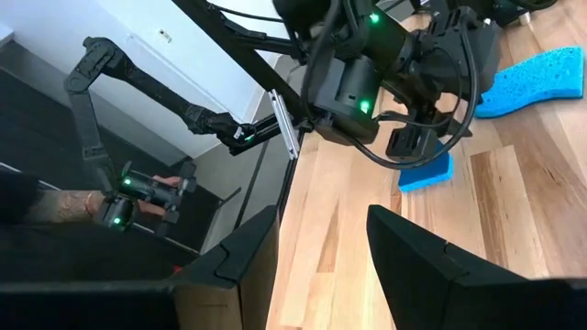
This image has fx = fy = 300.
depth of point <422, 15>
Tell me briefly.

Looks like 0.607 m.

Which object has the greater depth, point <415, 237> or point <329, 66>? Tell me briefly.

Point <329, 66> sits farther back.

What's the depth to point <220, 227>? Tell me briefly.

About 2.579 m.

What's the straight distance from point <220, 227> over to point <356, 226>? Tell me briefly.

They're about 2.335 m apart.

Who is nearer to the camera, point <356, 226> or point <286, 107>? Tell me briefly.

The closer one is point <356, 226>.

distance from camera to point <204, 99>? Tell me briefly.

The depth is 3.178 m.

